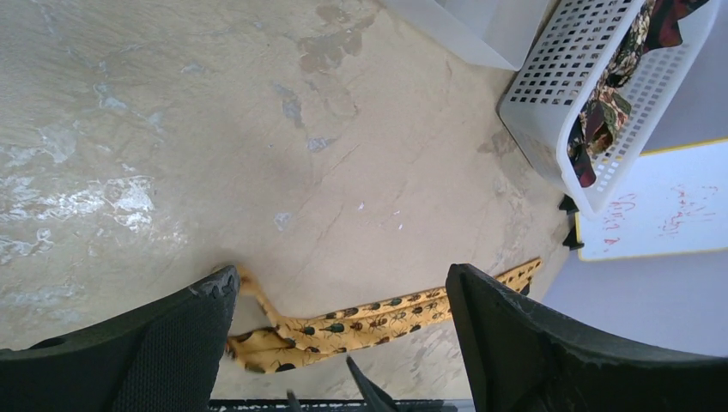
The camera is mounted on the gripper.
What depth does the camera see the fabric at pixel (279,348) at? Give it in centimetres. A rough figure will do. 36
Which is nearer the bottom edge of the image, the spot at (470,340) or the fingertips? the spot at (470,340)
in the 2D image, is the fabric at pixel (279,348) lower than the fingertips yes
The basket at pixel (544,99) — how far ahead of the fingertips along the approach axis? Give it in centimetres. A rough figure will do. 26
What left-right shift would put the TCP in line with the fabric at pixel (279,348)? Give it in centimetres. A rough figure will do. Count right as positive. -8
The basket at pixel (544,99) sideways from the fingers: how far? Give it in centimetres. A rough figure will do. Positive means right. +19
